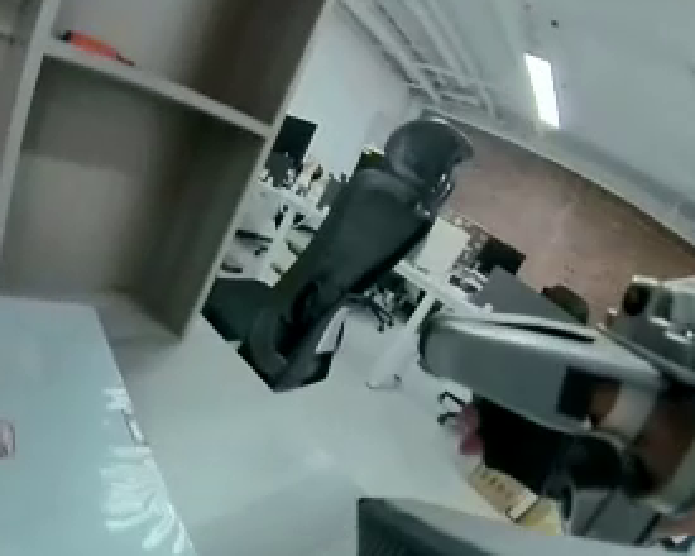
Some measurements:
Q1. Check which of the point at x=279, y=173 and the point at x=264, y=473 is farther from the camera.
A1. The point at x=279, y=173 is further.

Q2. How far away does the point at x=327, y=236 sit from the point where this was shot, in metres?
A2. Roughly 0.98 m from the viewpoint.

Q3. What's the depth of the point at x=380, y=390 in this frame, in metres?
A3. That's 2.60 m.

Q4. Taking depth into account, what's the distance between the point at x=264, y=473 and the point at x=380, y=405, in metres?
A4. 2.17 m or so.

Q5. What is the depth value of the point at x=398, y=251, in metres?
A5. About 1.21 m.

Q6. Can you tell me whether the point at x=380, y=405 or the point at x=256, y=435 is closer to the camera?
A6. The point at x=256, y=435 is nearer.

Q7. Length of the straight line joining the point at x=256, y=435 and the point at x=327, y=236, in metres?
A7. Around 0.66 m.

